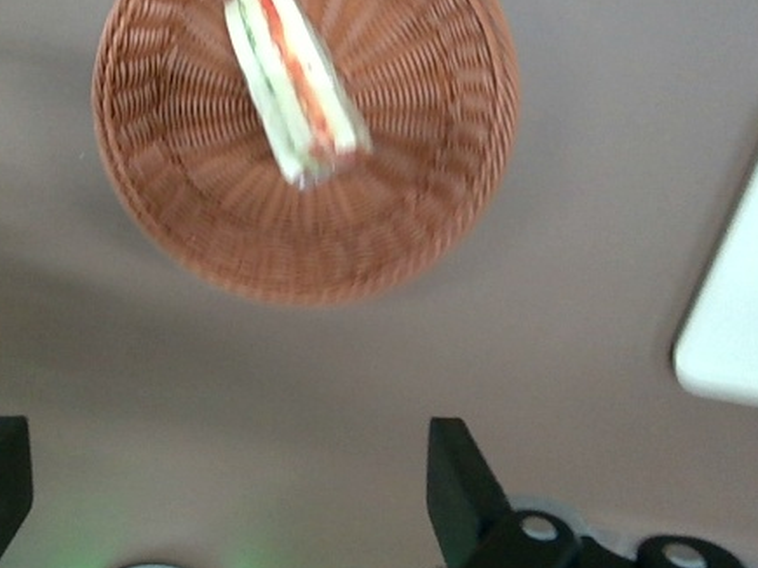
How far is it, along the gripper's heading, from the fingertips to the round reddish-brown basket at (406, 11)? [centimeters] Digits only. 34
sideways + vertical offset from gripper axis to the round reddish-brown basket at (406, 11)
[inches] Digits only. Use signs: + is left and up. [-4, 5]
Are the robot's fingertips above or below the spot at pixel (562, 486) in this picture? above
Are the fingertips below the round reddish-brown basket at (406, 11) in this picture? yes
